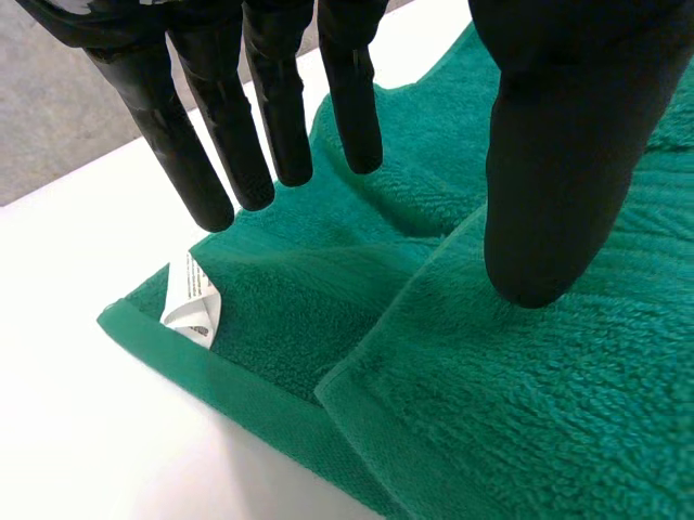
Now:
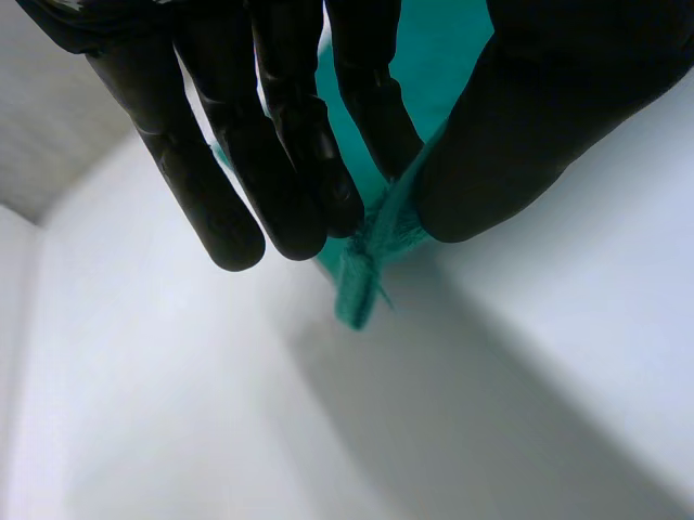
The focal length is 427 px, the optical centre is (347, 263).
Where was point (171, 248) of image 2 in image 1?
[12, 370]
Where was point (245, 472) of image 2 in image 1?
out of view
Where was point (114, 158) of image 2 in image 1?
[3, 212]
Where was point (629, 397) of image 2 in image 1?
out of view
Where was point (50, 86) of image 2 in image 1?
out of view
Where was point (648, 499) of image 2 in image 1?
out of view
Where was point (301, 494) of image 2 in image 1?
out of view
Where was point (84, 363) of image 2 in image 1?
out of view
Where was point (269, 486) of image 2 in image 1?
out of view
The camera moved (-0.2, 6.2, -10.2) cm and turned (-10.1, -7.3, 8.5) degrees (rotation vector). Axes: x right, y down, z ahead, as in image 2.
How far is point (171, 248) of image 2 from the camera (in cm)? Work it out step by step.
Match in image 1: (12, 370)
Lens distortion: small
Without the rotation = (12, 370) rotated by (10.1, 7.3, -8.5) degrees = (113, 326)
Parallax in y = 326 - 248 = 78 px
Pixels from centre = 326 - 263 = 63 px
Depth = (focal length * move down - pixels from centre * move ahead) / parallax = (427 * 6.2 - 63 * (-10.2)) / 78 = (2647.4 - (-642.6)) / 78 = 3290 / 78 = 42.2 cm
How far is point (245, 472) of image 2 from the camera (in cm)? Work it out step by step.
Match in image 1: out of view, so can't triangulate
Depth by eye ≈ 24.9 cm
